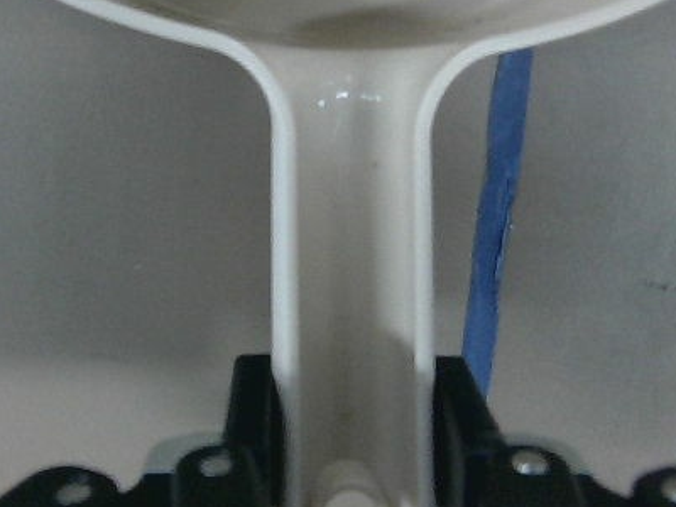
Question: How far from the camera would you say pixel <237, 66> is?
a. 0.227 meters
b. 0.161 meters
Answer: a.

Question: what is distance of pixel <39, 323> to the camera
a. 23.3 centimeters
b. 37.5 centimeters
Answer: a.

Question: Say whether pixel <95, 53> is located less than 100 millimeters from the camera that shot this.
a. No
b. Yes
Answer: a.

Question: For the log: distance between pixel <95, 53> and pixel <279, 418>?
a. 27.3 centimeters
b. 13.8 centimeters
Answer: b.

